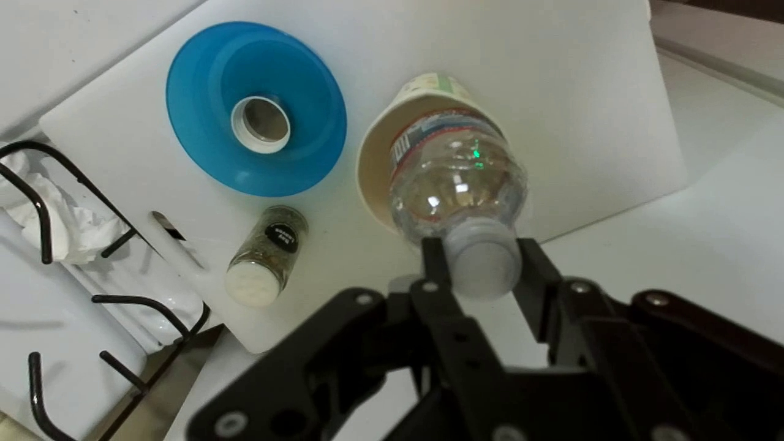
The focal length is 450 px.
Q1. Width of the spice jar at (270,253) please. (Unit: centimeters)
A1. 4.1 centimeters

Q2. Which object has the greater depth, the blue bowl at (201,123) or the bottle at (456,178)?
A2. The blue bowl

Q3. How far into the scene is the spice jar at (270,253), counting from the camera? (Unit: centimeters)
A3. 33.1 centimeters

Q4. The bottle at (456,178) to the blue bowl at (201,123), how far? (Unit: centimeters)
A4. 22.3 centimeters

